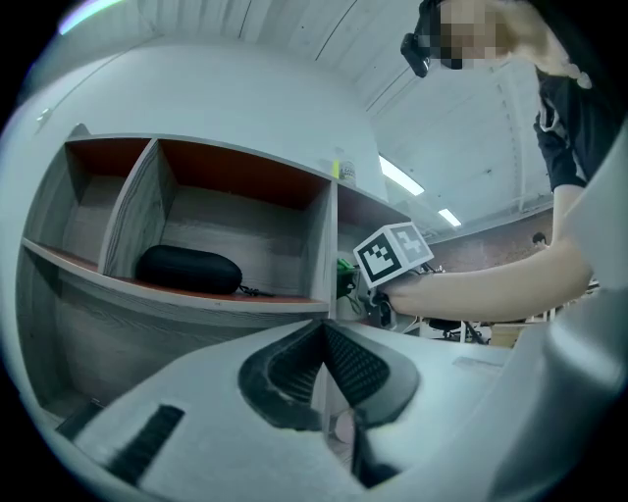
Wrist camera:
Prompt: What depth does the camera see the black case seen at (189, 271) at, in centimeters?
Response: 16.3 cm.

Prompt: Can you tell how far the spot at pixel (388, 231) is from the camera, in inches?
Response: 7.0 in.

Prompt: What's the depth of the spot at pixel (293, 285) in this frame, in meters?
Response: 0.308 m.

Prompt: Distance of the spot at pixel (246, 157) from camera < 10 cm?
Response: No.

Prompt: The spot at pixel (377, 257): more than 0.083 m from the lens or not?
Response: Yes.

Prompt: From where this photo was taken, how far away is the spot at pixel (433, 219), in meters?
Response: 3.378 m.

